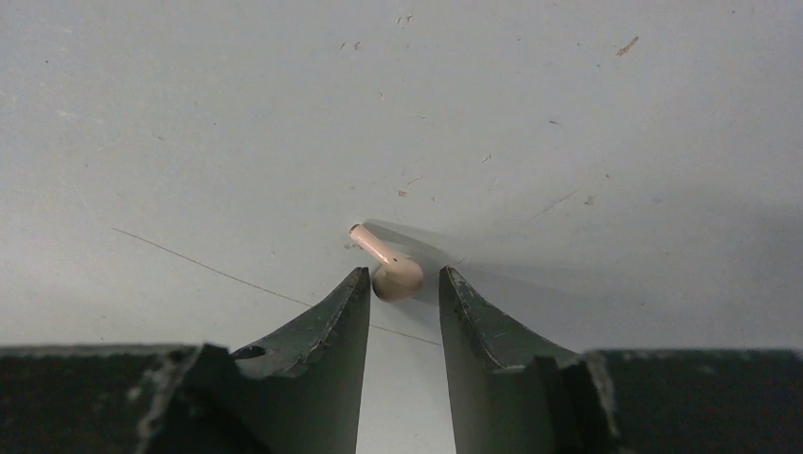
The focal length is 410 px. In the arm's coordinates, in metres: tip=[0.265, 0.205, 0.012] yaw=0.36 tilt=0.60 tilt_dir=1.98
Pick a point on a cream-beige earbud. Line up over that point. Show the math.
Cream-beige earbud: pixel (400, 274)
Going straight down, the gripper lands at: (403, 275)
Error right in the image ~ 0.000 m
Error up in the image ~ 0.002 m
Image right, in the arm's axes = (cos(yaw), sin(yaw)) = (cos(0.36), sin(0.36)) = (0.936, 0.352)
Image up, in the arm's axes = (-sin(yaw), cos(yaw)) = (-0.352, 0.936)
Move = error right * image right + error up * image up = 0.000 * (0.936, 0.352) + 0.002 * (-0.352, 0.936) = (-0.001, 0.002) m
Target = tip + move = (0.265, 0.205) + (-0.001, 0.002) = (0.264, 0.207) m
Distance to move = sqrt((-0.001)**2 + 0.002**2) = 0.002 m
Lined up to begin with (within 0.02 m)? 0.002 < 0.02, so yes
